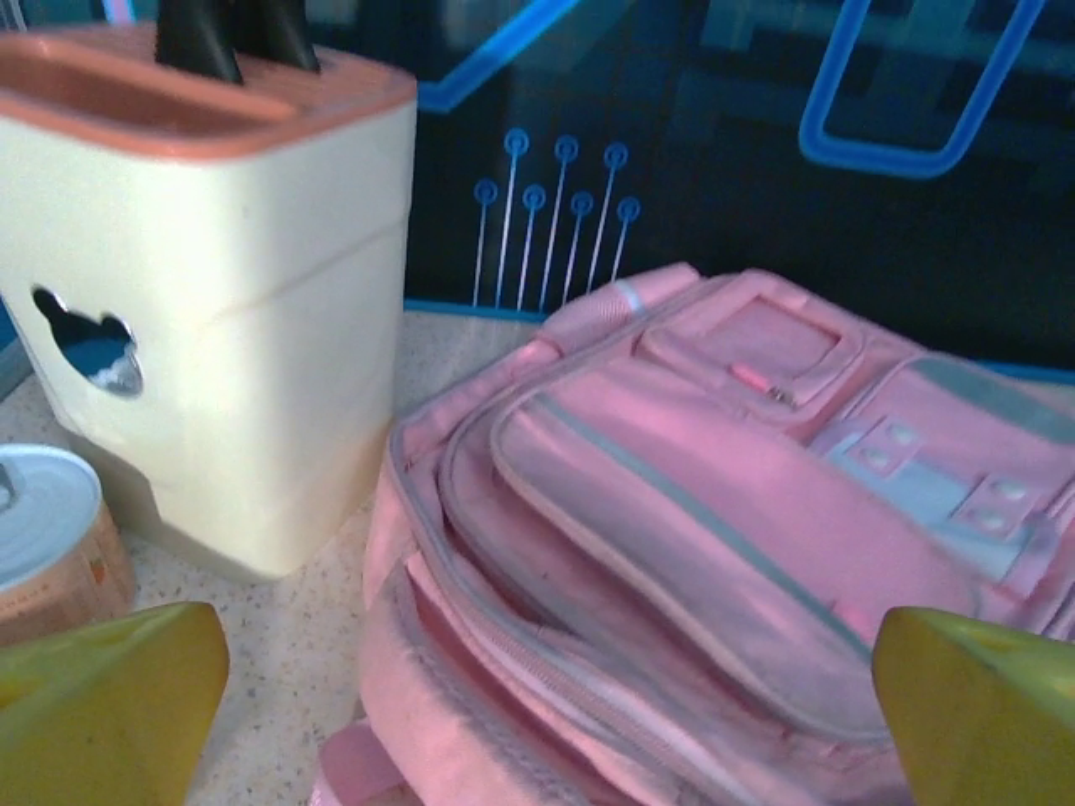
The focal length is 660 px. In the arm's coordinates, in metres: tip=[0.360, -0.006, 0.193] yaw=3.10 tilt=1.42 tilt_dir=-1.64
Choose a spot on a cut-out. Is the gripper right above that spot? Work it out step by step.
Cut-out: pixel (84, 345)
Spot straight below the gripper: below the picture
Gap right in the picture ≈ -0.160 m
Gap up in the picture ≈ 0.143 m
Picture right, in the arm's axes = (cos(yaw), sin(yaw)) = (cos(3.10), sin(3.10)) = (-0.999, 0.042)
Picture up, in the arm's axes = (-sin(yaw), cos(yaw)) = (-0.042, -0.999)
Move = gap right × picture right + gap up × picture up = -0.160 × (-0.999, 0.042) + 0.143 × (-0.042, -0.999) = (0.154, -0.150) m
Goal = tip + move = (0.360, -0.006) + (0.154, -0.150) = (0.514, -0.156) m
Length of the move = √(0.154² + (-0.150)²) = 0.215 m
Lined up (within 0.02 m)? 0.215 ≥ 0.02, so no
